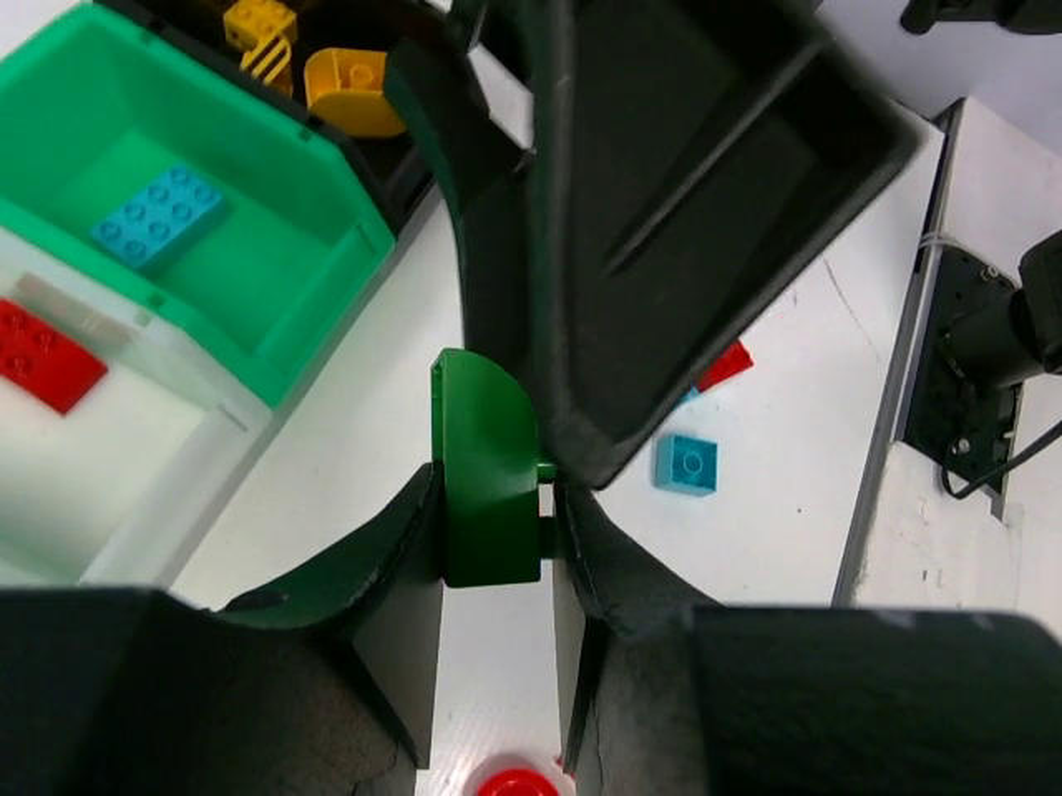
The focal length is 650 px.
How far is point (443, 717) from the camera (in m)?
0.331
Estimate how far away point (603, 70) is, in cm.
10.7
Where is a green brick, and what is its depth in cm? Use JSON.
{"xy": [485, 465], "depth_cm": 12.8}
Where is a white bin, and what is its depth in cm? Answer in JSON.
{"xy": [100, 498], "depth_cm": 31.7}
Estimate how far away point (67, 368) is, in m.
0.315
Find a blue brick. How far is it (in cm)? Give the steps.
Location: (158, 216)
Edges: (139, 193), (183, 249)
Size in pixels = √((183 − 139)² + (249 − 193)²) = 71 px
Real size ≈ 3.6 cm
Depth = focal length × real size / size in pixels = 650 × 3.6 / 71 = 33.0 cm
